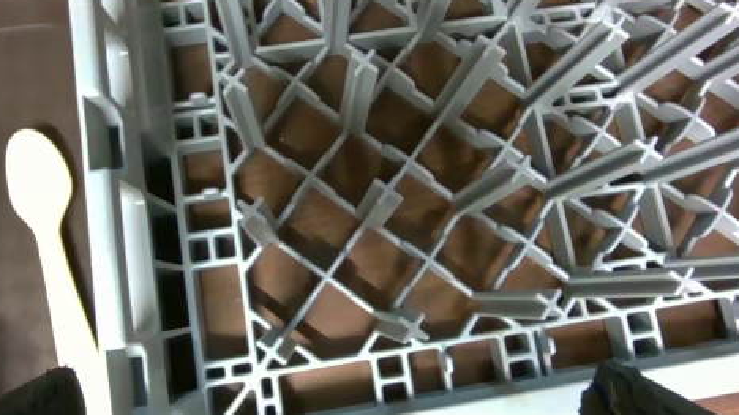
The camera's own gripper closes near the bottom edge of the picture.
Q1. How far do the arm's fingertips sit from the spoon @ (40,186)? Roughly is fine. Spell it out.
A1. twenty-four centimetres

